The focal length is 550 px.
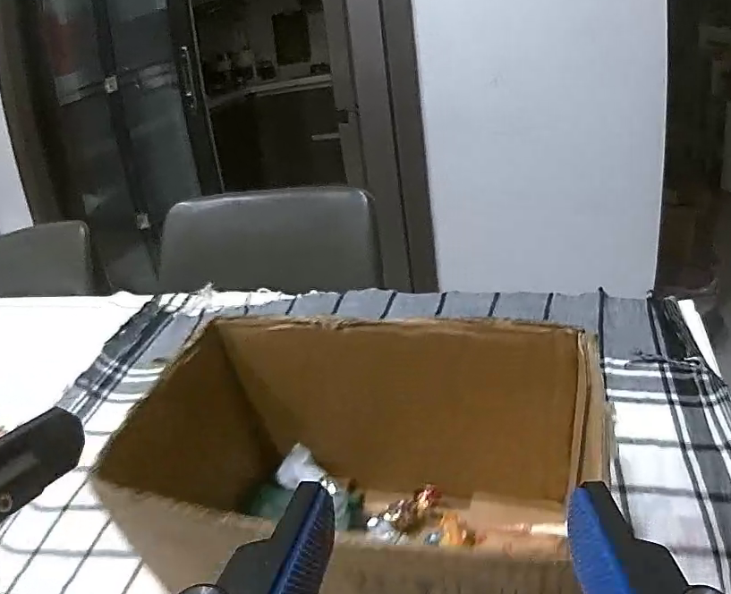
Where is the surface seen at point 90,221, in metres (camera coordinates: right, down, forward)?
(-1.077, -0.308, 1.954)

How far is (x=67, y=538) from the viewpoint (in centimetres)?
38.9

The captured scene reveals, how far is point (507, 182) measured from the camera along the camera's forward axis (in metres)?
1.325

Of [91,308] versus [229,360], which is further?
[91,308]

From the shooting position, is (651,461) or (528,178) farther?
(528,178)

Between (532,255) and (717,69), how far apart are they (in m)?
2.462

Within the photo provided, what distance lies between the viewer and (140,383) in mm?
585

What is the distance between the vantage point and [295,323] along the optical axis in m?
0.327

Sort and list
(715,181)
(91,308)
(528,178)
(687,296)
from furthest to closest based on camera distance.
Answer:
(715,181) → (687,296) → (528,178) → (91,308)

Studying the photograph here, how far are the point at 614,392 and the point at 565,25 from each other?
0.987 meters

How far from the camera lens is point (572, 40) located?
1.104 meters

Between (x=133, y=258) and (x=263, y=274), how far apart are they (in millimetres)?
1431

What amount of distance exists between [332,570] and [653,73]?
126.9 centimetres

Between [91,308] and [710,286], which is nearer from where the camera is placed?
[91,308]

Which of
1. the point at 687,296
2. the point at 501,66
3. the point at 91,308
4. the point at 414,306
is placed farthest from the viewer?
the point at 687,296

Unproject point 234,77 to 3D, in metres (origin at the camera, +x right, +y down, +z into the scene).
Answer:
(-0.958, -1.549, 3.628)

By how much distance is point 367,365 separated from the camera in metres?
0.325

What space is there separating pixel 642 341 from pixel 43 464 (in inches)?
20.17

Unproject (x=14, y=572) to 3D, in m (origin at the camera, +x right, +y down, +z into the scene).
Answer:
(-0.311, 0.219, 0.358)

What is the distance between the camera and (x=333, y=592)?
0.205 m

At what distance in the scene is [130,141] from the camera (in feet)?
5.661

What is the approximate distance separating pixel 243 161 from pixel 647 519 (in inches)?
139.66

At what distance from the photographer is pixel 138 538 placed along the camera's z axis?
0.237 metres
